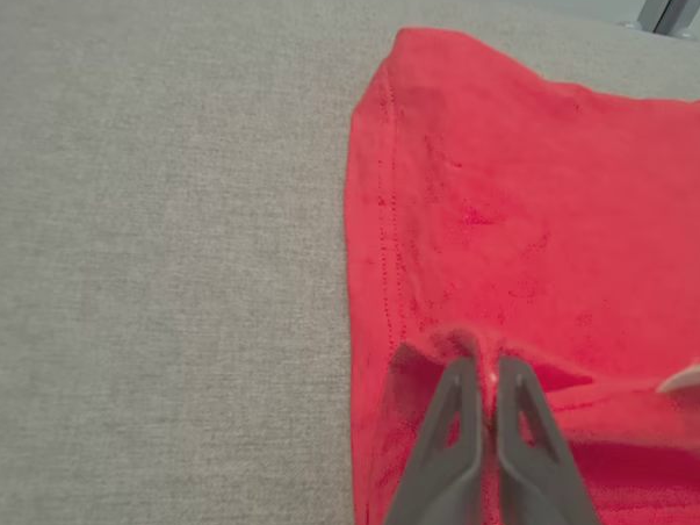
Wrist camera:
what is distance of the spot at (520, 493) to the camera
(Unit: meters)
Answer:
Roughly 0.071 m
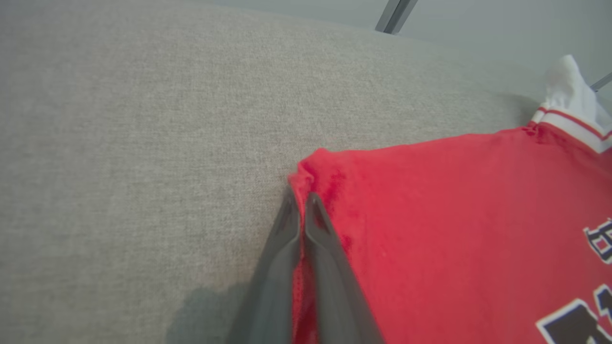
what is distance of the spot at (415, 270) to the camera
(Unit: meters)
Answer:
Roughly 0.105 m
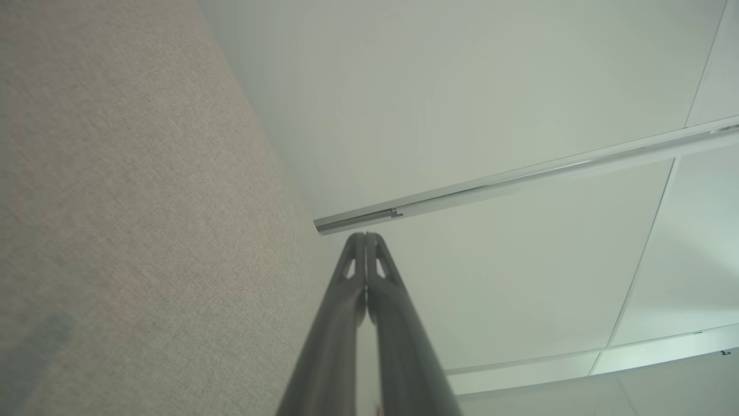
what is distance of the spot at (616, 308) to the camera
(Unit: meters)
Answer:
Roughly 1.089 m
